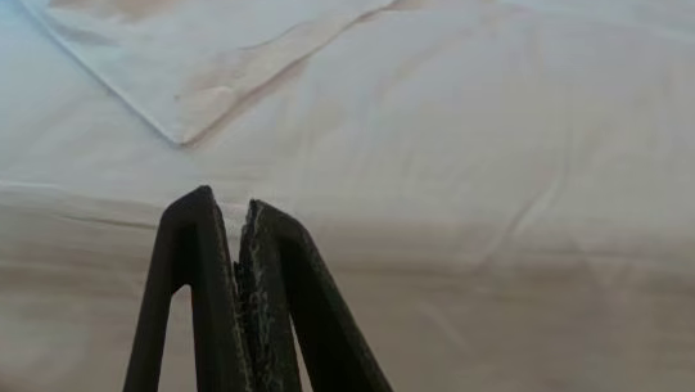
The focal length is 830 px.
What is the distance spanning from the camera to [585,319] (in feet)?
1.495

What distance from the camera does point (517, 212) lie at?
44.0 cm

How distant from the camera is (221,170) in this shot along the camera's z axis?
16.95 inches

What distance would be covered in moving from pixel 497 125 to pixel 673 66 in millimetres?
117

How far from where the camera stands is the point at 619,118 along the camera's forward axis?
1.561ft

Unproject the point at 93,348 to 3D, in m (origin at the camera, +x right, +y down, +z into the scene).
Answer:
(-0.145, 0.087, 0.451)

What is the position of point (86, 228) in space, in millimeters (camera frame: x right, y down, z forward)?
(-138, 17, 423)

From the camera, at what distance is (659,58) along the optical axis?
520mm

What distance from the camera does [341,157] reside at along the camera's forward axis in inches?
17.44

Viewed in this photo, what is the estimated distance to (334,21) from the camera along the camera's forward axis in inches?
20.17

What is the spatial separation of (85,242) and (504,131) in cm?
22.7

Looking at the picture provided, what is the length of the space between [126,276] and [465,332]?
0.601 feet

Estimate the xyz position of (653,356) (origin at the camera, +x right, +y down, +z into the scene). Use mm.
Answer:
(156, 86, 470)

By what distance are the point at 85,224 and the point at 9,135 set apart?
0.218 feet

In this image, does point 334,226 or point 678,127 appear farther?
point 678,127

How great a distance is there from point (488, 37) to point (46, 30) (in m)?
0.257

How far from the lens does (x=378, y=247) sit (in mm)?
431

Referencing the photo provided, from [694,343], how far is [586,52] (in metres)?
0.171

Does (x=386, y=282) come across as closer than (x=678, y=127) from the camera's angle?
Yes

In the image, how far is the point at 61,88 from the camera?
0.447 metres

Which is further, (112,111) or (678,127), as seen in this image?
(678,127)
